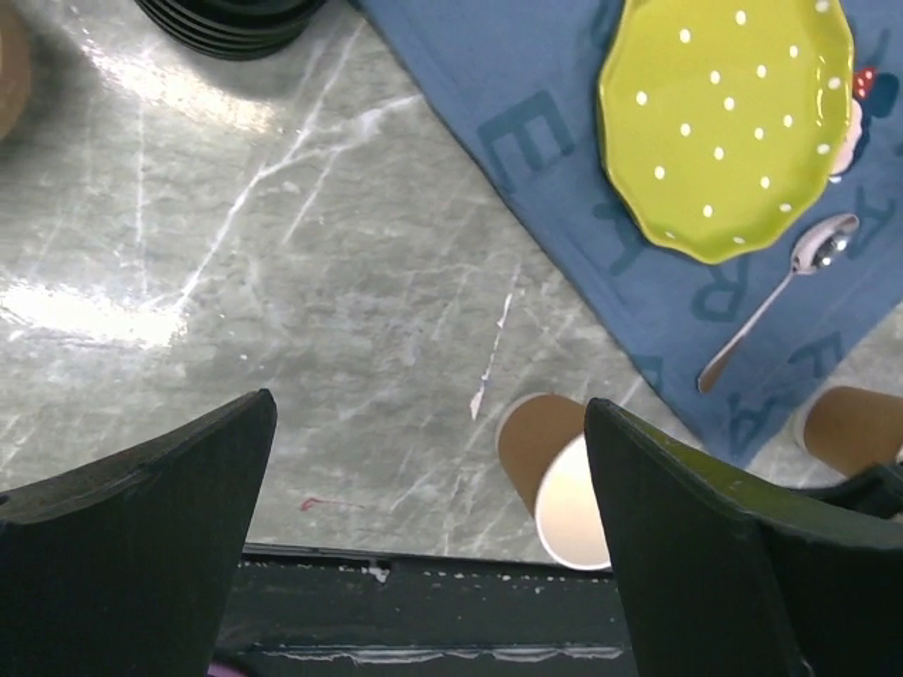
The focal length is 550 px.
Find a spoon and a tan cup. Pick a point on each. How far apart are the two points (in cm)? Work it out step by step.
Spoon: pixel (820, 246), depth ≈ 40.7 cm
Tan cup: pixel (541, 440), depth ≈ 31.6 cm
Offset in the image plane ≈ 25.8 cm
Depth offset = 40.7 - 31.6 = 9.1 cm
Total distance = √(offset in the image plane² + depth offset²) = √(25.8² + 9.1²) = 27.4 cm
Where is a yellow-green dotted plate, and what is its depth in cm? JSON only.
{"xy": [725, 92], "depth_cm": 35.6}
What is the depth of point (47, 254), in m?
0.273
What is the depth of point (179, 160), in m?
0.280
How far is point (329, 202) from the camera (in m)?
0.308
